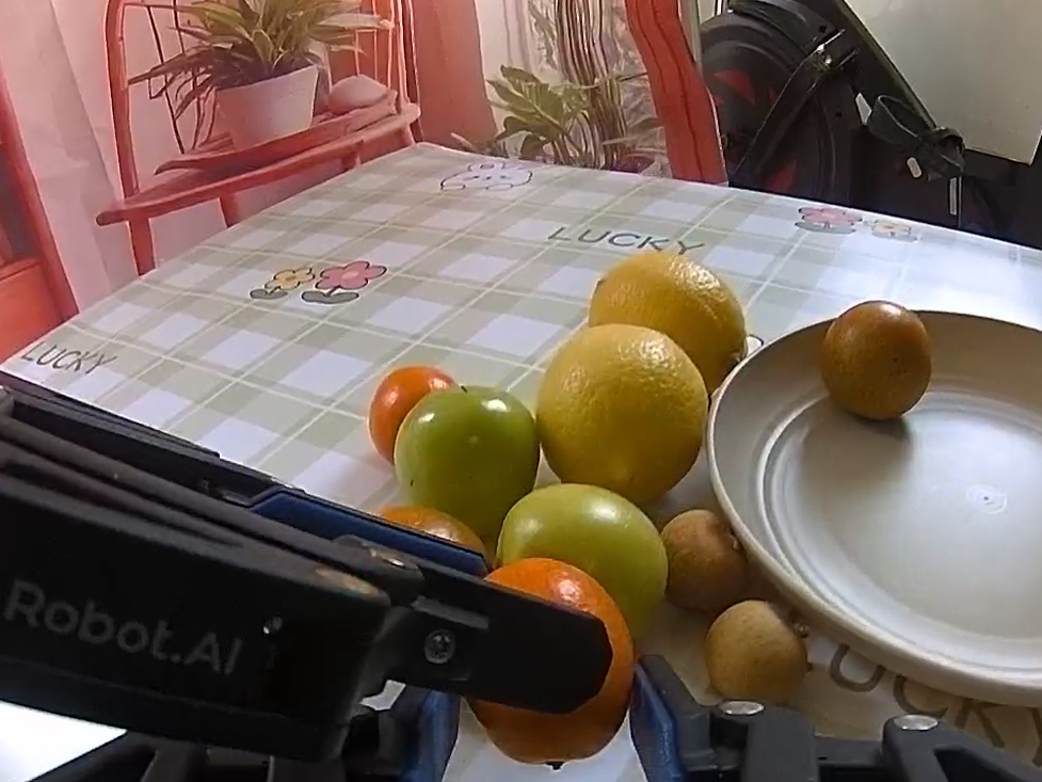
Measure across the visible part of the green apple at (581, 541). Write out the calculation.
Physical size ~ 4.4 cm
Endpoints: (515, 505), (664, 588)
Apparent size = sqrt((664 - 515)**2 + (588 - 505)**2) = 171 px
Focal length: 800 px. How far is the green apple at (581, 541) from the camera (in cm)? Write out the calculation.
Depth = focal length * physical size / apparent size = 800 * 4.4 / 171 = 20.6 cm
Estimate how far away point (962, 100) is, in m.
1.181
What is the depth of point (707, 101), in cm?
120.0
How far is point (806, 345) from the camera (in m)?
0.291
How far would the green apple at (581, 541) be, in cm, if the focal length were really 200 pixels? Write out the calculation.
Depth = focal length * physical size / apparent size = 200 * 4.4 / 171 = 5.1 cm
